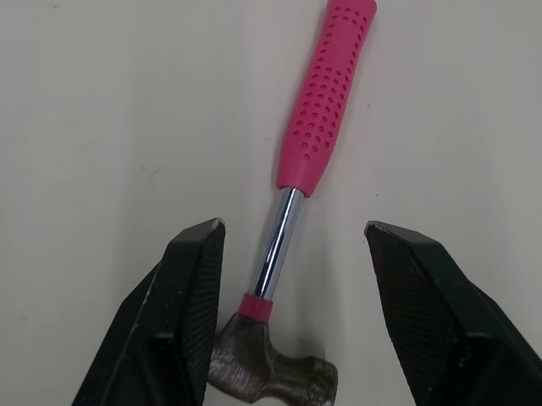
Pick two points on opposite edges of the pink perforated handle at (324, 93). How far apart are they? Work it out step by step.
True span: about 2.0 cm
Opposite edges: (302, 87), (346, 100)
Span in the image = sqrt((346 - 302)^2 + (100 - 87)^2) = 46 px
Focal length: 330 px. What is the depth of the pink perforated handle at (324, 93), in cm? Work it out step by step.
Depth = focal length * true span / span in the image = 330 * 2.0 / 46 = 14.3 cm
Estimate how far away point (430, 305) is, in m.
0.065
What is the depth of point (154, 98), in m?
0.146
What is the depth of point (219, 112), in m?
0.146
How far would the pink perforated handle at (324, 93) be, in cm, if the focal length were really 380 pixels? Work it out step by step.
Depth = focal length * true span / span in the image = 380 * 2.0 / 46 = 16.5 cm
